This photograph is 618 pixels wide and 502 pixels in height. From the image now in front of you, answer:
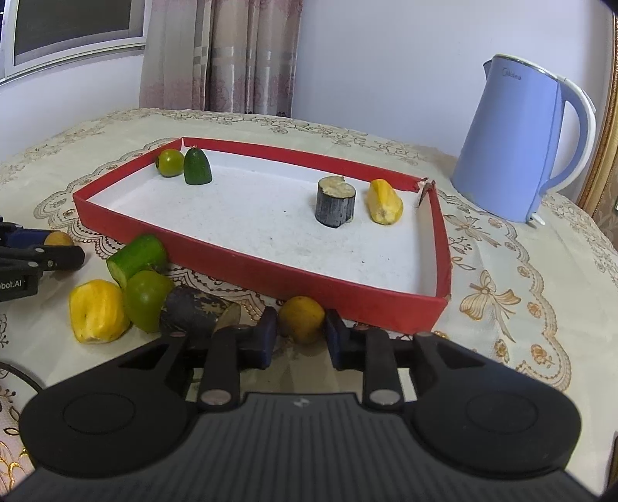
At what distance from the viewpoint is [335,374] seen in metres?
0.148

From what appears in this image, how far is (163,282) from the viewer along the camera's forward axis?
151 mm

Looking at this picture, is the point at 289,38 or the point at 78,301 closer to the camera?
the point at 78,301

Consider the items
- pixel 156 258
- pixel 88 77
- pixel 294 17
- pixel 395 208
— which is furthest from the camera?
pixel 294 17

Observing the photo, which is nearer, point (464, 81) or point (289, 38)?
point (464, 81)

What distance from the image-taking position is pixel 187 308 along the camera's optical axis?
0.136m

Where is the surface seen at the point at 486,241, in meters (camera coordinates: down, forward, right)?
(-0.003, 0.276, 0.211)

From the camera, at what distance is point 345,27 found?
3.192 ft

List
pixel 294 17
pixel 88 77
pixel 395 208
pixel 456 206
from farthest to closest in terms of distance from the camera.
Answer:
pixel 294 17 → pixel 88 77 → pixel 456 206 → pixel 395 208

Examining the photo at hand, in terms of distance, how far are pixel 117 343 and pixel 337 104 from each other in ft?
4.197

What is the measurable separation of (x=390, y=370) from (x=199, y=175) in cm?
28.7

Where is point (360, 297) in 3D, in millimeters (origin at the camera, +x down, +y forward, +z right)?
(30, 158, 34)

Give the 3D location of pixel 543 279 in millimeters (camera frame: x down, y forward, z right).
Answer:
(38, 229, 265)

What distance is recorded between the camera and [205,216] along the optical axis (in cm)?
25.6

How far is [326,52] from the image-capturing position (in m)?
1.083

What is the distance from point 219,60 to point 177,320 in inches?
39.51

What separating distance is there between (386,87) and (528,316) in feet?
3.615

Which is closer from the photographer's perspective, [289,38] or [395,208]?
[395,208]

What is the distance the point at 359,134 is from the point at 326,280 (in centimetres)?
49.0

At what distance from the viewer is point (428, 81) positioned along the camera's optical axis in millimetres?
909

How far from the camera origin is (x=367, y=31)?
93.4 centimetres

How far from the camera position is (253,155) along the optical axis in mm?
340

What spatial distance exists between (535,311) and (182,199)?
14.26 inches
